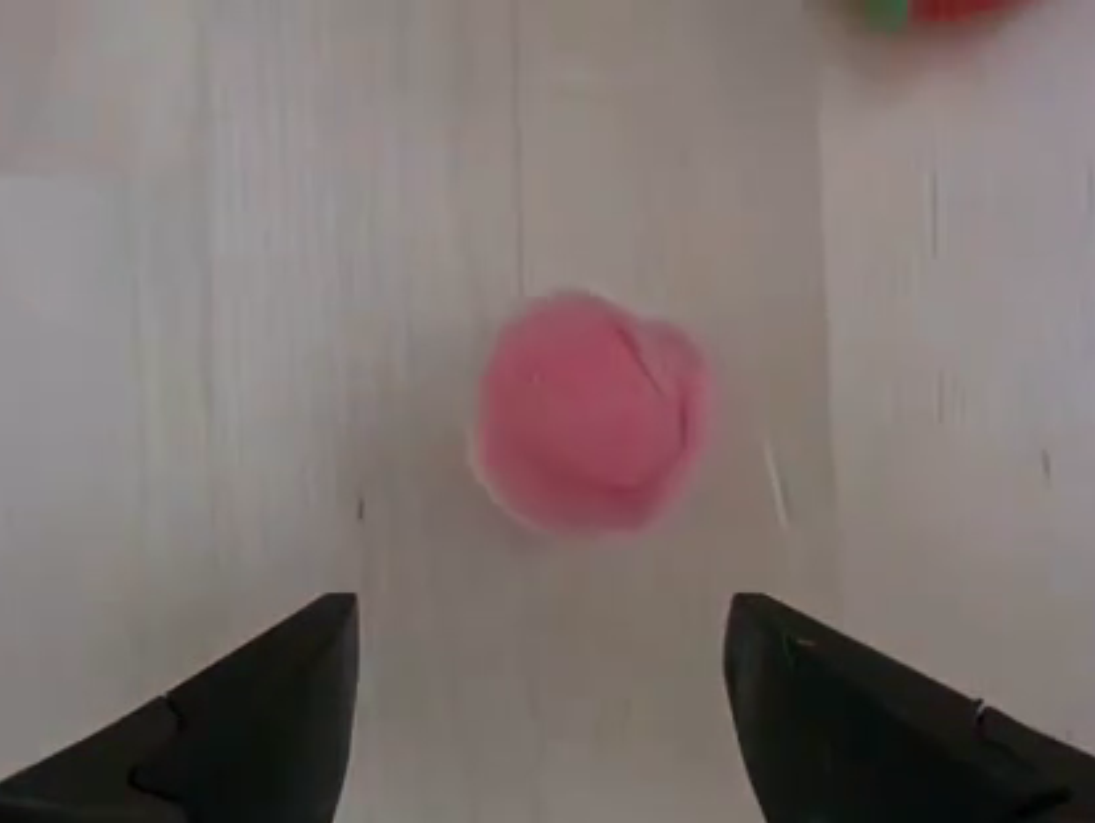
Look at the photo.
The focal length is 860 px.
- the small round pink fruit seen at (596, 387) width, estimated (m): 0.029
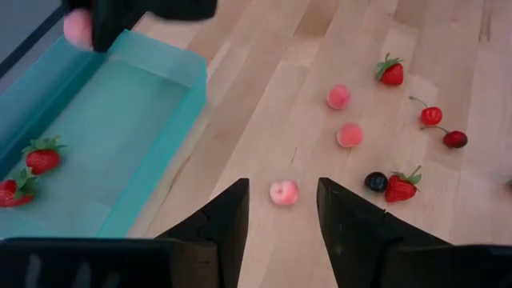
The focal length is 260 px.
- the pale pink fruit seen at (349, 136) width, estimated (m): 0.033
